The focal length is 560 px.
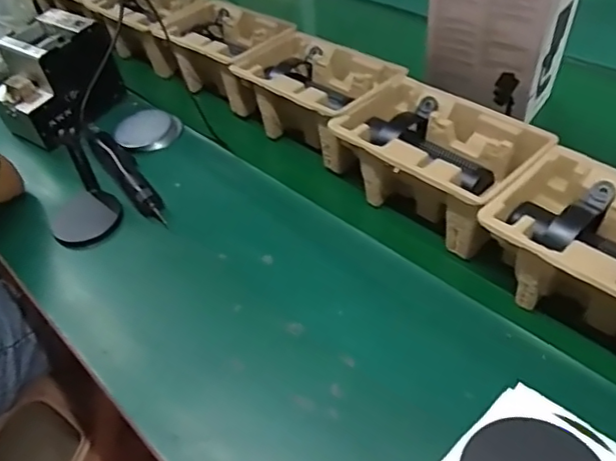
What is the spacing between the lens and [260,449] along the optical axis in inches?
21.36

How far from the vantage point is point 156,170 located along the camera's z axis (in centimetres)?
84.0

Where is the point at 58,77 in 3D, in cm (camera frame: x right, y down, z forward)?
(-39.4, -24.2, 85.7)

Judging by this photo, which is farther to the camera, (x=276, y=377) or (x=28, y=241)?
(x=28, y=241)

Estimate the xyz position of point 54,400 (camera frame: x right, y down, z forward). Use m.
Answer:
(-0.514, 0.346, 1.098)

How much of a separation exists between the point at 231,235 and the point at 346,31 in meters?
1.117

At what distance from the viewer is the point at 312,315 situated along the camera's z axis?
2.076 ft

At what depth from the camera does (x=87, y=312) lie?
64.9 cm

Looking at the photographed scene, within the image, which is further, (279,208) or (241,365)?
(279,208)

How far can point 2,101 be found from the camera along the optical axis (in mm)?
884

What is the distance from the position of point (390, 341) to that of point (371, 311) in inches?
1.66

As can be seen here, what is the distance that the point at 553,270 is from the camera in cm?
55.7

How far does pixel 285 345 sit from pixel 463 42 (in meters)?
0.467

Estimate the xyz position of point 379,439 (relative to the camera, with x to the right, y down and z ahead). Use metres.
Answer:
(0.066, 0.195, 0.530)

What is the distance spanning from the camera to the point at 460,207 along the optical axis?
0.626 m

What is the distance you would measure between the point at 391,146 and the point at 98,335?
0.401 meters

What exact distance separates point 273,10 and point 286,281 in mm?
1143

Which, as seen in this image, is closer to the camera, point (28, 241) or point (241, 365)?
point (241, 365)

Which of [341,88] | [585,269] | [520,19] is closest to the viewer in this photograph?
[585,269]

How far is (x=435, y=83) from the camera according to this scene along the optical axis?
83.2 cm

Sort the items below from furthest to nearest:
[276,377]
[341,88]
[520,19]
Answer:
[341,88], [520,19], [276,377]

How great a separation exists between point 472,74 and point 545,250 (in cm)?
34.3

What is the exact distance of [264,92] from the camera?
80.7cm
